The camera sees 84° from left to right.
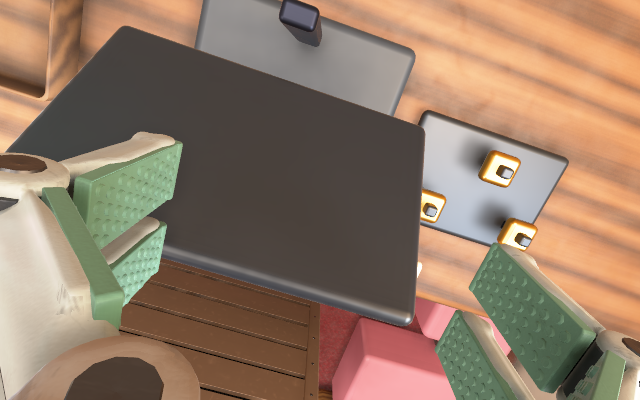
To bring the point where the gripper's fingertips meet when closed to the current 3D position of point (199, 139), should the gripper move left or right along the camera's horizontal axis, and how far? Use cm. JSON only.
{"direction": "left", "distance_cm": 6.2}

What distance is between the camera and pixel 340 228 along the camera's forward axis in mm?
176

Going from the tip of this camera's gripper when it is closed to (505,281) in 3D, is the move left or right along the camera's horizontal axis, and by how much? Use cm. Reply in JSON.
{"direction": "right", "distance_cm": 5.9}

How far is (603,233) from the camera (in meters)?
0.443

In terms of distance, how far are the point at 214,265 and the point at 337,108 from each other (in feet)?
0.394

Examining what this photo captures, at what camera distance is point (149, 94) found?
0.189 m

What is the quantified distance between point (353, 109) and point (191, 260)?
131mm

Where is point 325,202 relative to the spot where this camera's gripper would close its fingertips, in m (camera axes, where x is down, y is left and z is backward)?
(-0.019, -0.002, -0.054)

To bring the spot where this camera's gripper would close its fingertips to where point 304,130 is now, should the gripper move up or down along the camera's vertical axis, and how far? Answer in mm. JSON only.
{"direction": "up", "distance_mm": 60}

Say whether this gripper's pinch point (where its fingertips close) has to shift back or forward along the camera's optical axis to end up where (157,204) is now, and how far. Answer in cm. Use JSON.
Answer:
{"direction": "back", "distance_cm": 1.9}

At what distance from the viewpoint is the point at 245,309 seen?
2.824 feet

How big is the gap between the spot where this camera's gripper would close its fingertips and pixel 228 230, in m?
0.054

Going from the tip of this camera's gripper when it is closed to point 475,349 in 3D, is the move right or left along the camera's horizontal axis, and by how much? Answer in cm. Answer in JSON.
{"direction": "right", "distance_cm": 5.1}

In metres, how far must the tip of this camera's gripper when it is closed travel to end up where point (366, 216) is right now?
0.062

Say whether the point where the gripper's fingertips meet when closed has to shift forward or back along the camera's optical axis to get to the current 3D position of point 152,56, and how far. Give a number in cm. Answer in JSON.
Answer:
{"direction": "forward", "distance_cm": 7.6}

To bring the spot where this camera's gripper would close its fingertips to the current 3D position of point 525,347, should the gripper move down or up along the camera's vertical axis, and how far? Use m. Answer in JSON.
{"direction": "down", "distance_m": 0.020}

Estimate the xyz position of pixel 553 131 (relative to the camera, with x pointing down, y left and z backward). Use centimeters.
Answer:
(-7.7, -26.4, -40.2)

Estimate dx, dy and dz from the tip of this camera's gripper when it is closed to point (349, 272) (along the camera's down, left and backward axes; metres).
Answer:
(0.013, -0.013, -0.038)

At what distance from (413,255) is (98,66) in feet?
0.636

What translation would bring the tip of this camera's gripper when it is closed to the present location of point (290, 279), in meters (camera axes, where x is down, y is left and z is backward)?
(0.015, 0.014, -0.030)
